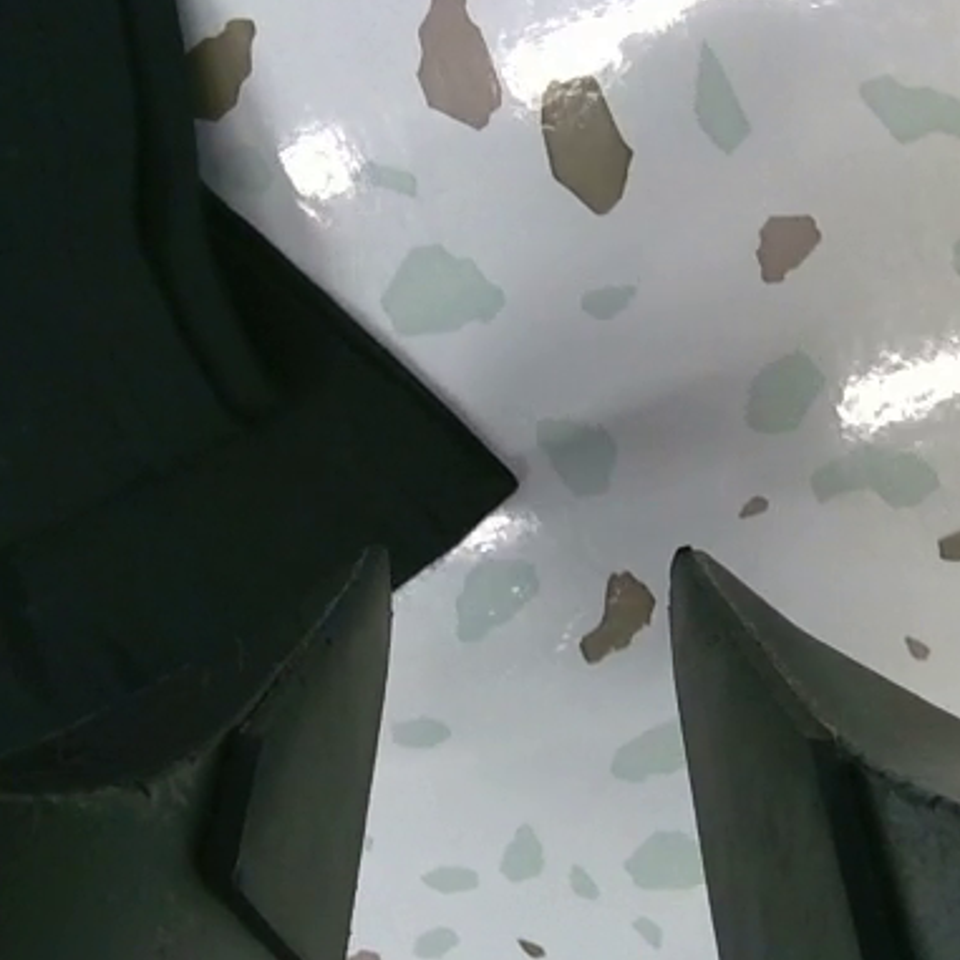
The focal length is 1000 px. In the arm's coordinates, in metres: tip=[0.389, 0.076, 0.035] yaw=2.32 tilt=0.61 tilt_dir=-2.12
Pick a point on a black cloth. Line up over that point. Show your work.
Black cloth: at (54, 439)
Spot straight below the gripper: (554, 521)
Gap right in the image ≈ -0.093 m
Gap up in the image ≈ 0.010 m
Image right, in the arm's axes = (cos(yaw), sin(yaw)) = (cos(2.32), sin(2.32)) = (-0.681, 0.732)
Image up, in the arm's axes = (-sin(yaw), cos(yaw)) = (-0.732, -0.681)
Move = gap right * image right + gap up * image up = -0.093 * (-0.681, 0.732) + 0.010 * (-0.732, -0.681) = (0.056, -0.075) m
Target = tip + move = (0.389, 0.076) + (0.056, -0.075) = (0.445, 0.001) m
Distance to move = sqrt(0.056^2 + (-0.075)^2) = 0.094 m
Lined up to begin with (within 0.02 m)? 0.094 >= 0.02, so no
